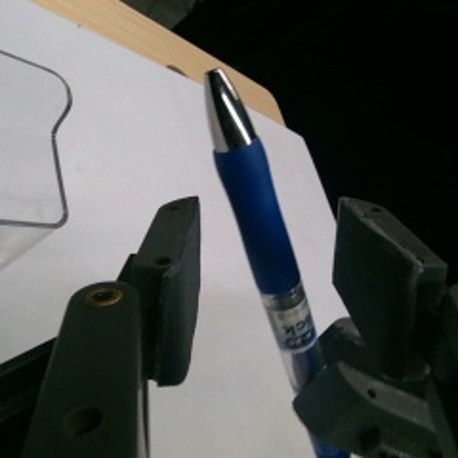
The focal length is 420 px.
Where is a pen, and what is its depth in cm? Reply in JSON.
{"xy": [239, 153], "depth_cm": 9.1}
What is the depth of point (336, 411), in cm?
11.5
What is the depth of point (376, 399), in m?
0.112
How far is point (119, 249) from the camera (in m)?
0.284
